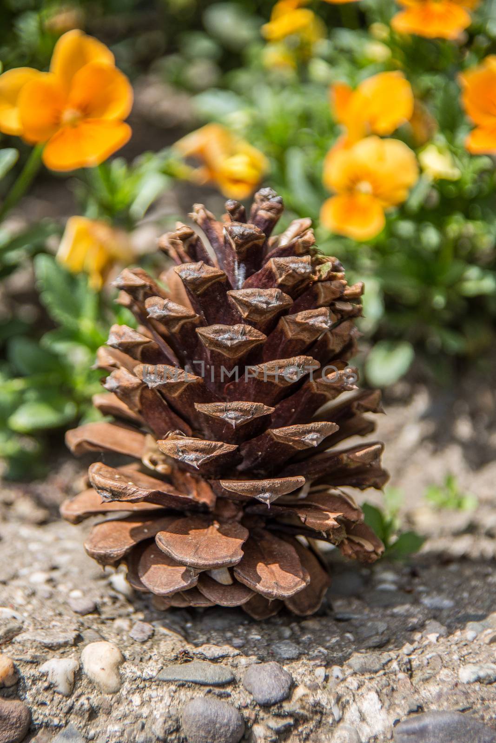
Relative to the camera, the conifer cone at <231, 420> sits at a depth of 25 centimetres.
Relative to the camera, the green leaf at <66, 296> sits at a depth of 36 centimetres.
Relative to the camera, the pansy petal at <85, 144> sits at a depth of 34 centimetres.
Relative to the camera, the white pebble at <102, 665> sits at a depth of 25 centimetres.
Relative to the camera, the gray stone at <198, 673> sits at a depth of 25 centimetres.
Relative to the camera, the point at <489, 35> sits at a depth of 38 centimetres.
